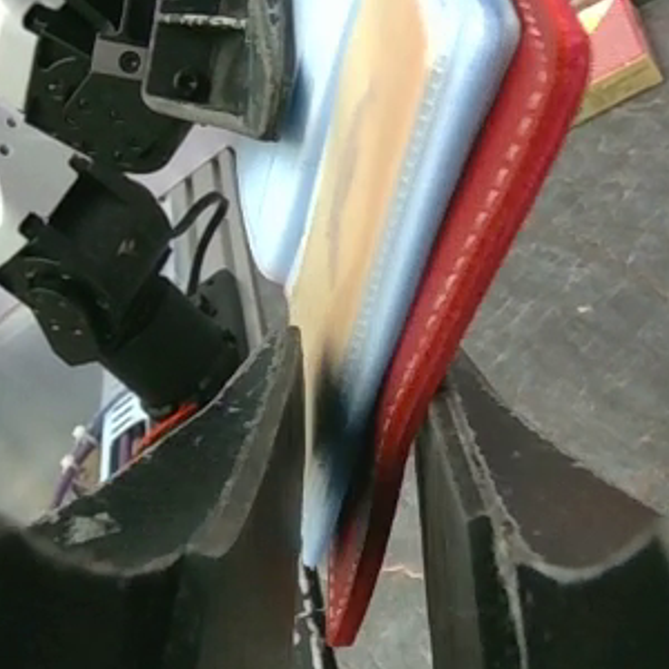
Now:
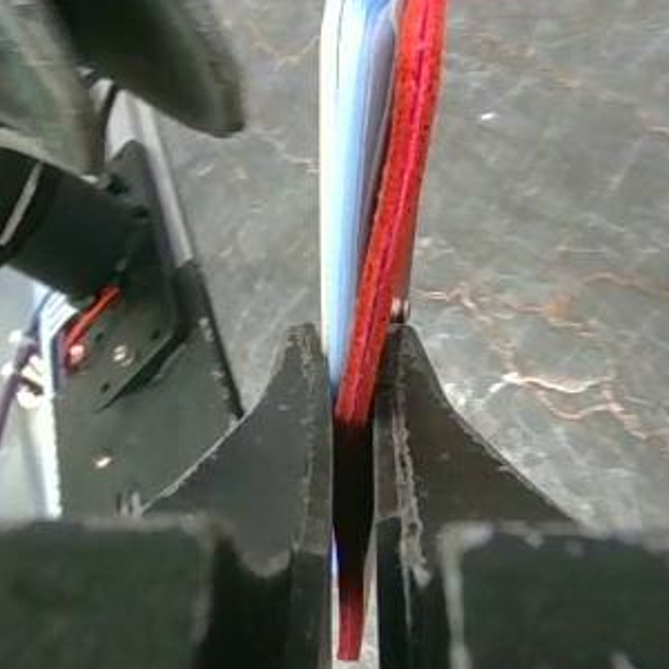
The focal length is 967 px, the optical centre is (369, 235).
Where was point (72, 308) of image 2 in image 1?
[143, 414]
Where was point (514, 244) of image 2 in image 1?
[599, 428]
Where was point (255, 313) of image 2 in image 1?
hidden
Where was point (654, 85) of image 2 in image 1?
out of view
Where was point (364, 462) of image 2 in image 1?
on the gripper
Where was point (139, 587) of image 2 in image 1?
on the gripper
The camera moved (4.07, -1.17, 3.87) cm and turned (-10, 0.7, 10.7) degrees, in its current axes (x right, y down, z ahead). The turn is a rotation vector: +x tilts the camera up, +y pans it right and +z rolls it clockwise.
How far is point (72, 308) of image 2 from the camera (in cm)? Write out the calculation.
Same point in image 1: (143, 414)
Lens distortion: small
Without the rotation = (143, 414) rotated by (10, -0.7, -10.7) degrees = (156, 283)
Parallax in x = 156 − 72 = 84 px
Pixels from centre = 156 − 369 = -213 px
Depth = (focal length × move right − pixels from centre × move ahead) ÷ parallax = (967 × 4.07 − (-213) × 3.87) ÷ 84 = (3935.69 − (-824.31)) ÷ 84 = 4760 ÷ 84 = 56.7 cm
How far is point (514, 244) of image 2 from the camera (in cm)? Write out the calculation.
Same point in image 1: (599, 428)
Lens distortion: small
Without the rotation = (599, 428) rotated by (10, -0.7, -10.7) degrees = (599, 214)
Parallax in x = 599 − 514 = 85 px
Pixels from centre = 599 − 369 = 230 px
Depth = (focal length × move right − pixels from centre × move ahead) ÷ parallax = (967 × 4.07 − 230 × 3.87) ÷ 85 = (3935.69 − 890.1) ÷ 85 = 3045.59 ÷ 85 = 35.8 cm
